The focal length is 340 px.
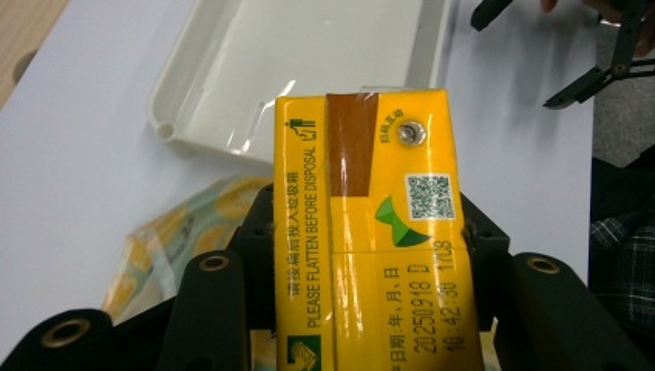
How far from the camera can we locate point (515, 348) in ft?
0.227

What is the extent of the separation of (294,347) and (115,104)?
30.1 centimetres

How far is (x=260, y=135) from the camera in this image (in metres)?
0.283

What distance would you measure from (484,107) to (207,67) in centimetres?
24.9

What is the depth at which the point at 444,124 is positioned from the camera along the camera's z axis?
8.2 cm

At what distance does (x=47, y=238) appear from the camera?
10.07 inches

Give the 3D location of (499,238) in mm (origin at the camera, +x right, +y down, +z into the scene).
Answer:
(40, 12, 78)

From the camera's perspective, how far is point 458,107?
293 mm

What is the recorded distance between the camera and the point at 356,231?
0.249 ft

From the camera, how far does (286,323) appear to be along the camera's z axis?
0.236 feet

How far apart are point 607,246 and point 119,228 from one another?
42.4cm

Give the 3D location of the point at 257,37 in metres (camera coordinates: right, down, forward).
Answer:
(-0.066, -0.138, 0.312)

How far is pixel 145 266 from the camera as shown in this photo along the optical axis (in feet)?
0.731

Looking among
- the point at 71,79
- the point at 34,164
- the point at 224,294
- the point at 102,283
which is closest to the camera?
the point at 224,294

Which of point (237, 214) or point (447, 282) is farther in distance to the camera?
point (237, 214)

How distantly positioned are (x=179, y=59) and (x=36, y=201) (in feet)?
0.526

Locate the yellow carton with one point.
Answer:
(371, 232)

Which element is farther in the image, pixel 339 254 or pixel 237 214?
pixel 237 214
